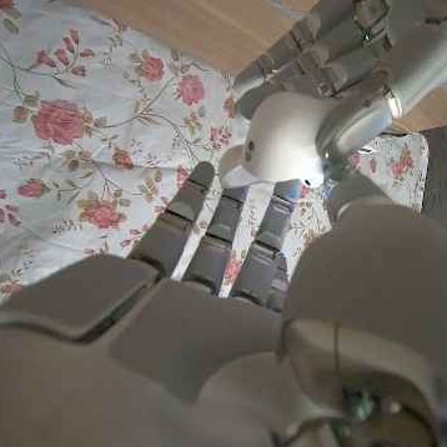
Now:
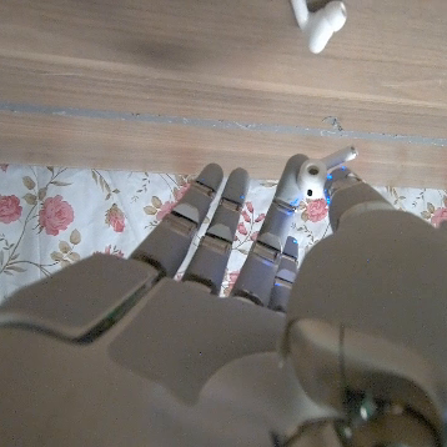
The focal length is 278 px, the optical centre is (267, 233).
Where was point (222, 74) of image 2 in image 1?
out of view
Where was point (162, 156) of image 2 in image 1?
out of view
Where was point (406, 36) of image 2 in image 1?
out of view
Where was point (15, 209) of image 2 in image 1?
out of view
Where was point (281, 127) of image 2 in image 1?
out of view
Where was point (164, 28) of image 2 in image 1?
out of view
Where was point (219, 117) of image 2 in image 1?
out of view
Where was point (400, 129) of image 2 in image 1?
out of view
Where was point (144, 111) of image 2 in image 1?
out of view
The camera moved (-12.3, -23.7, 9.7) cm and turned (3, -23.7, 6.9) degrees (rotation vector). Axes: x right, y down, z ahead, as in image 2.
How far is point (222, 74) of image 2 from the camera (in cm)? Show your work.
In image 1: out of view, so can't triangulate
Depth by eye ≈ 19.8 cm
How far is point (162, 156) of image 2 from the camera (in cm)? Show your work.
In image 1: out of view, so can't triangulate
Depth by eye ≈ 41.1 cm
